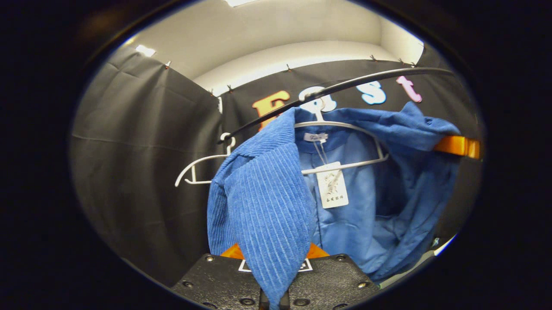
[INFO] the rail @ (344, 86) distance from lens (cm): 21.8
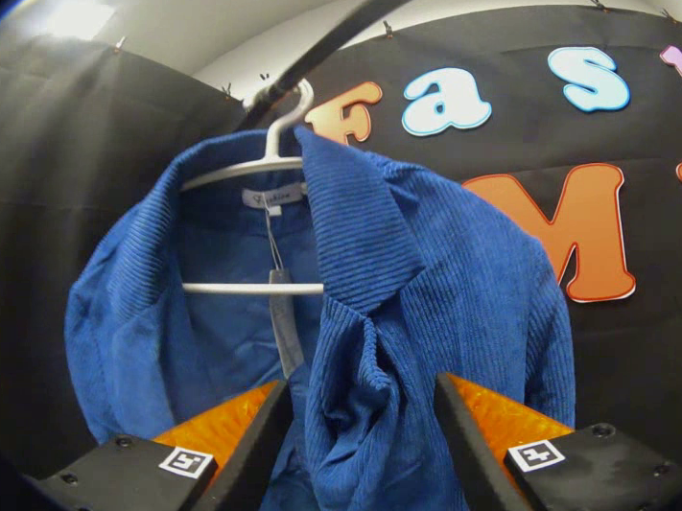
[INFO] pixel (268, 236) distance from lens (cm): 25.5
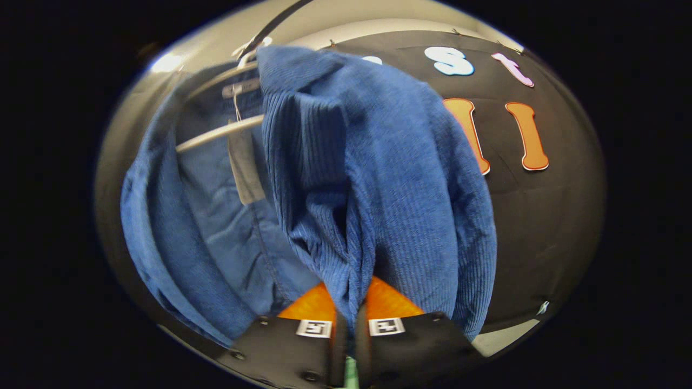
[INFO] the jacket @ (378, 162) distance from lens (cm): 10.8
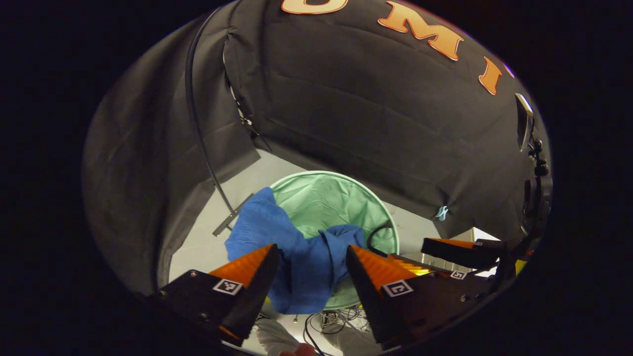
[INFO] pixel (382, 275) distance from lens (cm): 8.7
